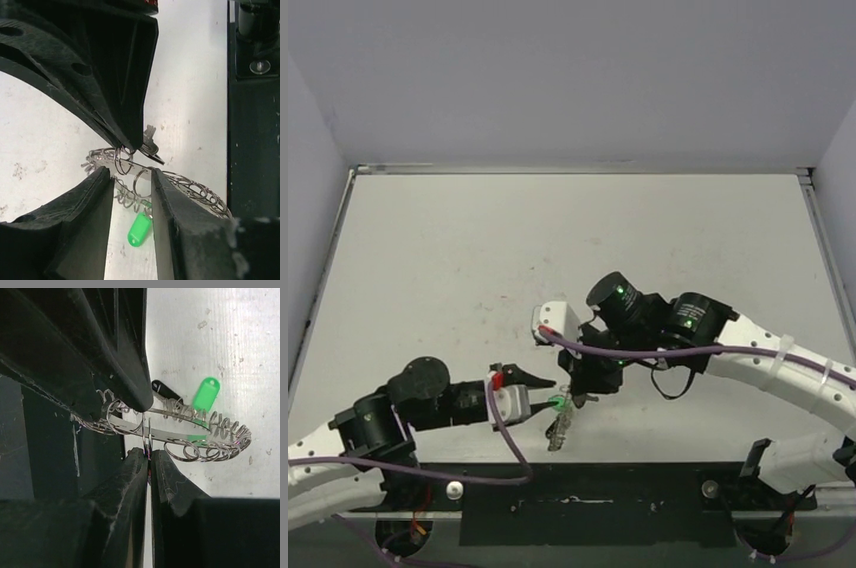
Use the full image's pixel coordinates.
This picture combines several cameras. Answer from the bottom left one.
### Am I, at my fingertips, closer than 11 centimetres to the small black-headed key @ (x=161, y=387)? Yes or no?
No

